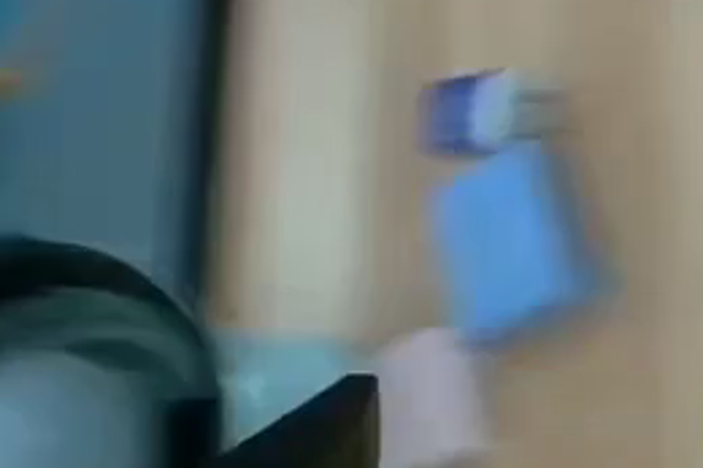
Which thirds line could the blue block located at (512, 242) reach without crossing the centre of the frame: left or right?
Answer:
right
If the robot grabbed at the view's centre and missed the blue block located at (512, 242), on which side of the blue block located at (512, 242) did that attempt land, left or right?
Answer:
left
